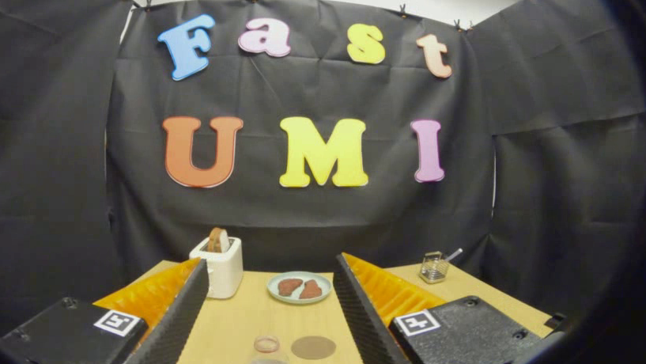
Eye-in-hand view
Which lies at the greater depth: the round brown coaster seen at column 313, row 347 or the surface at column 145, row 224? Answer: The surface at column 145, row 224
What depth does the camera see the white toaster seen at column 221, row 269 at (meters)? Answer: About 0.617 meters
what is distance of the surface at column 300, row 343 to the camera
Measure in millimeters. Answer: About 484 millimeters
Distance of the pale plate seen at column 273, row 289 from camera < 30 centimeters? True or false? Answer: False
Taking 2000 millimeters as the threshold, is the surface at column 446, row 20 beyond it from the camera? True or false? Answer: False
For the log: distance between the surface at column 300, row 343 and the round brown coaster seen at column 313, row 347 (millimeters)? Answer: About 34 millimeters
